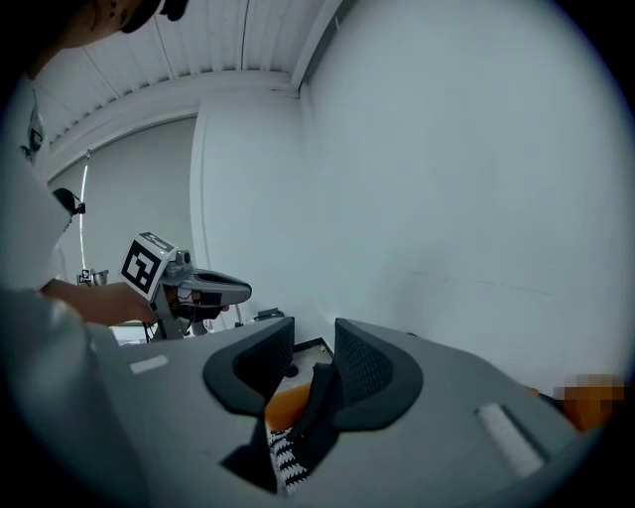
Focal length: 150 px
Estimate the distance that separates the surface at [207, 267] and the surface at [336, 122]. Give it in mm. Answer in a sentence. -> The 3D distance between the surface at [207, 267] and the surface at [336, 122] comes to 1509 millimetres.
Checking: how far is the surface at [408, 252] from my camera right now (mm)? Answer in a sentence. -> In this image, the depth of the surface at [408, 252] is roughly 583 millimetres.
Please tell me the depth of the surface at [291, 125] as seen from the camera. Give it in mm. Answer in a sentence. -> Looking through the camera, the surface at [291, 125] is about 1233 millimetres away.
If I drew a straight line from the surface at [291, 125] to the surface at [248, 128], how long would it be (mm)? Answer in a sentence. -> The real-world distance between the surface at [291, 125] and the surface at [248, 128] is approximately 420 millimetres.
What is the distance between the camera and the surface at [336, 122] (mm)? Answer in a sentence. -> Along the camera's viewing axis, the surface at [336, 122] is 868 millimetres out.
